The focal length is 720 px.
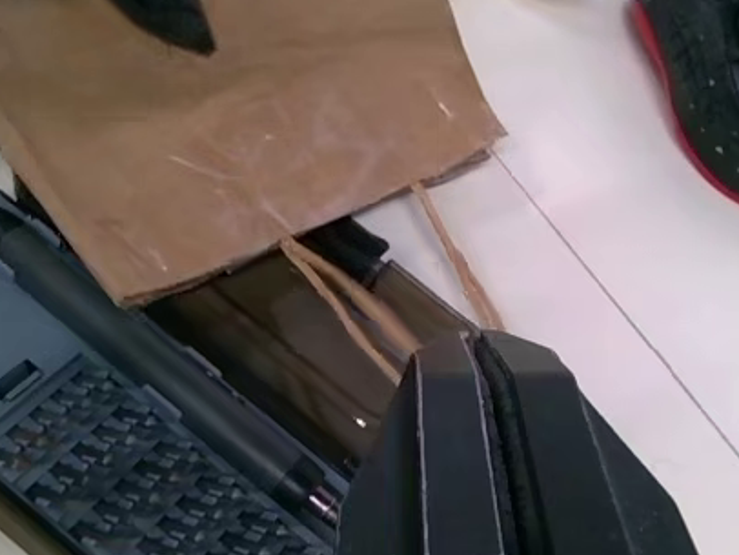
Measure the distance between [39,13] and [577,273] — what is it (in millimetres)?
254

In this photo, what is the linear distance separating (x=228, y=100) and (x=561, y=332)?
17.3 cm

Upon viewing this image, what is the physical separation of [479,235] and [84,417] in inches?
7.78

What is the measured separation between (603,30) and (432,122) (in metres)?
0.24

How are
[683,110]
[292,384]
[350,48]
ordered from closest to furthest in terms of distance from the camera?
[292,384] → [350,48] → [683,110]

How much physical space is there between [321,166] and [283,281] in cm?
5.8

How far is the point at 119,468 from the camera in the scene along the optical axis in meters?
0.20

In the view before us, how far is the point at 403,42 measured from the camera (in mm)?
341

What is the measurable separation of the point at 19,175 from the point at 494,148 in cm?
23.4

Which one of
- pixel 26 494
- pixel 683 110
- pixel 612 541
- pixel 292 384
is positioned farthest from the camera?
pixel 683 110

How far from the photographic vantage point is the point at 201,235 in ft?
0.86

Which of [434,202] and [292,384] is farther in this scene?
[434,202]

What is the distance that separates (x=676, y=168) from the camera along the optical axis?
1.446 feet

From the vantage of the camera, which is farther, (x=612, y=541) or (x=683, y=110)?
(x=683, y=110)

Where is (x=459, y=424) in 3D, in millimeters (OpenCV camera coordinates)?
(9, 14, 70)

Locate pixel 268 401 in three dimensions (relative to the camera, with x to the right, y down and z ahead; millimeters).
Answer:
(-34, 42, 240)

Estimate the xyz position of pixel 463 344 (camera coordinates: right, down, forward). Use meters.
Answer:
(0.011, 0.008, 0.087)

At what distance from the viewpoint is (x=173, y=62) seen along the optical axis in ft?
0.93

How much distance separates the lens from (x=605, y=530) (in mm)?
60

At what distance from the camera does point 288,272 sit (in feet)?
0.91

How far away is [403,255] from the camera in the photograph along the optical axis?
0.31m

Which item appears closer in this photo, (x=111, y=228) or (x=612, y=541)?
(x=612, y=541)

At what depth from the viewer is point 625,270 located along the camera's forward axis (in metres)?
0.36
